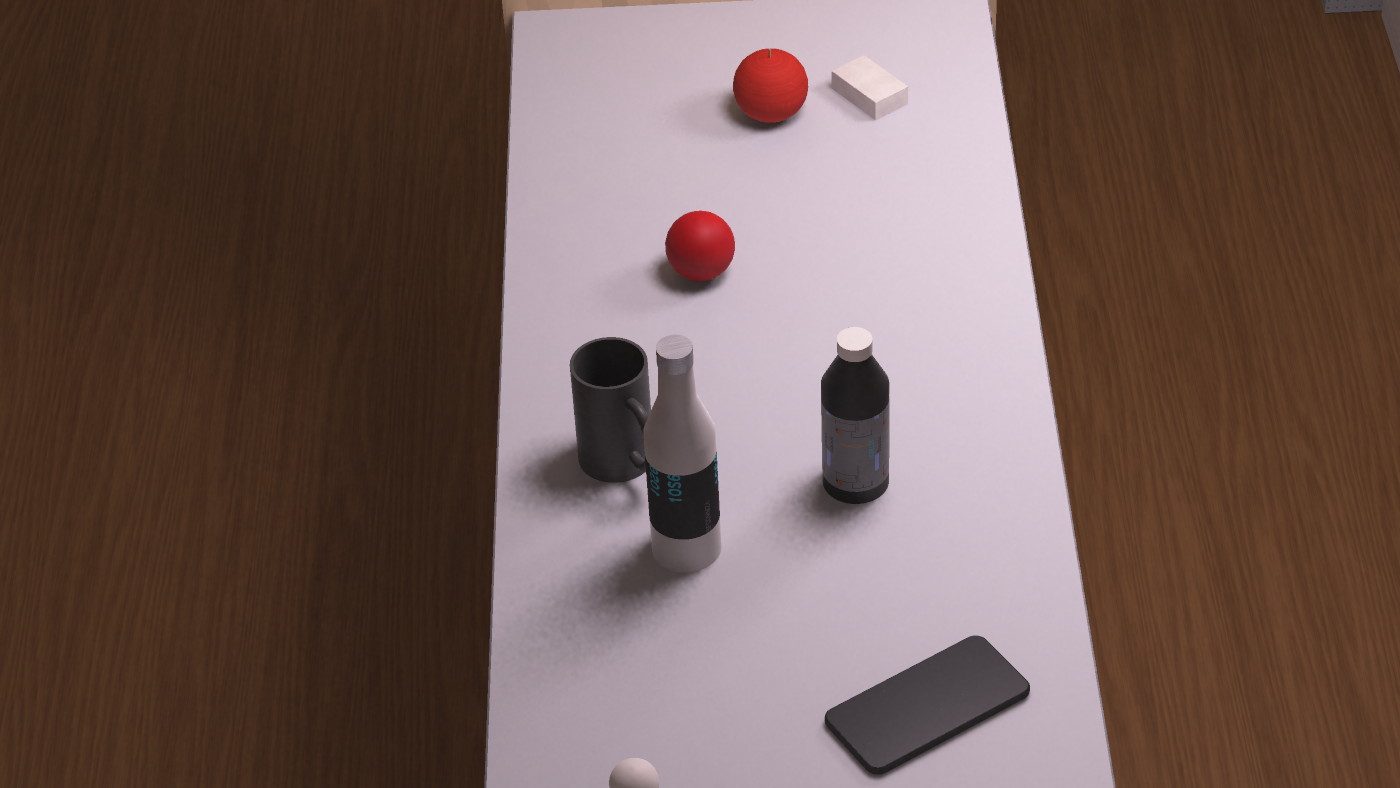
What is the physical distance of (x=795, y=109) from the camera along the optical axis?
304.8 cm

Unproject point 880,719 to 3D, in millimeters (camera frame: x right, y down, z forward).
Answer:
(146, 263, 2472)

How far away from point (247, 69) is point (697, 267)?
1.74 metres

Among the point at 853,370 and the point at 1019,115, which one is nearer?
the point at 853,370

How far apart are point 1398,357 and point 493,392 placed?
1.15 metres

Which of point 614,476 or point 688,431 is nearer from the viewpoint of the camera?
point 688,431

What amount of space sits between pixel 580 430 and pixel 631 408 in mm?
68

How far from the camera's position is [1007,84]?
433.2 cm

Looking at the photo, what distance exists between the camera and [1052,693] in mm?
2496

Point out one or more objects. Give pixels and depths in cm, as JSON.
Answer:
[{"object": "ball", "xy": [700, 245], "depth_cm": 285.0}, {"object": "phone", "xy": [926, 704], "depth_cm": 248.2}]

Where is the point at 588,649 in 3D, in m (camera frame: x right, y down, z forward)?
(-0.093, 0.213, 2.553)

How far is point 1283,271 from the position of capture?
13.154ft

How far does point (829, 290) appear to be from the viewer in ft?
9.45

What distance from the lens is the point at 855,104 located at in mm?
3086

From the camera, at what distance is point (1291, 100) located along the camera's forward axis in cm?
427.8

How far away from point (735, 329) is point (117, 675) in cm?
108.3

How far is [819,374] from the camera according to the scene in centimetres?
279.3

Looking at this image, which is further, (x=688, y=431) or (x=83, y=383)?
(x=83, y=383)
